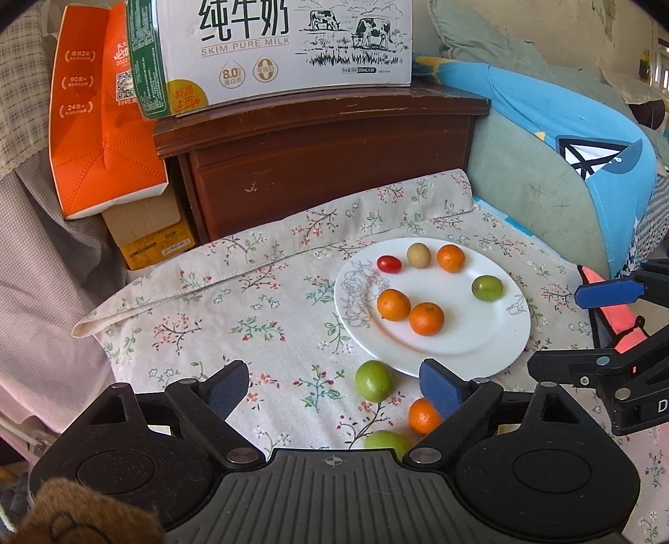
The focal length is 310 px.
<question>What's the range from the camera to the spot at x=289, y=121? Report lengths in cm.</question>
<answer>Roughly 29.8 cm</answer>
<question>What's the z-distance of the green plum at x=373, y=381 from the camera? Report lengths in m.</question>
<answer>Roughly 0.221 m</answer>
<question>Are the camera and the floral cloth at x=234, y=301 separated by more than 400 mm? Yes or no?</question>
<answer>No</answer>
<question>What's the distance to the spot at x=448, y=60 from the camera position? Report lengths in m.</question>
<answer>Roughly 0.447 m</answer>
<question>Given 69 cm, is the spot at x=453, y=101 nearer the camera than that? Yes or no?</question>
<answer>Yes</answer>
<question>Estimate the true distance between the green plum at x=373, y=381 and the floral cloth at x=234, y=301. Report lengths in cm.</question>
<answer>Roughly 17.4 cm</answer>
